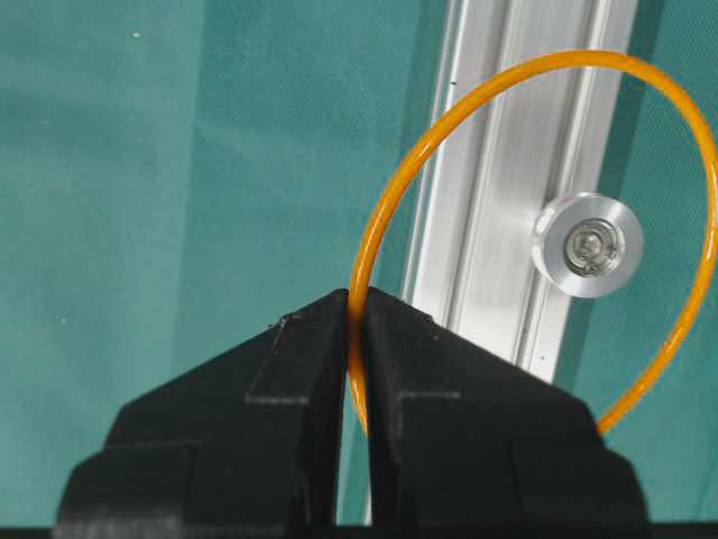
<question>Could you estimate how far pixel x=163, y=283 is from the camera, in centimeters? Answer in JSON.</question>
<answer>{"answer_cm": 28.4}</answer>
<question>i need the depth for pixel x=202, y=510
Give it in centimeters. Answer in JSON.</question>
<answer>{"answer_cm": 6.6}</answer>
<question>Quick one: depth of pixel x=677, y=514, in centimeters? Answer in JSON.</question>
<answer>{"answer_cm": 33.9}</answer>
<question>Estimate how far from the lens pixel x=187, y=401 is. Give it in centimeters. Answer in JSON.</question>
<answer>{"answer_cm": 8.5}</answer>
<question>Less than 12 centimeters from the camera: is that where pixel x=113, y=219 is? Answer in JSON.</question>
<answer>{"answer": false}</answer>
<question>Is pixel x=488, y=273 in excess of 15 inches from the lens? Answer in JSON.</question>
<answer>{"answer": false}</answer>
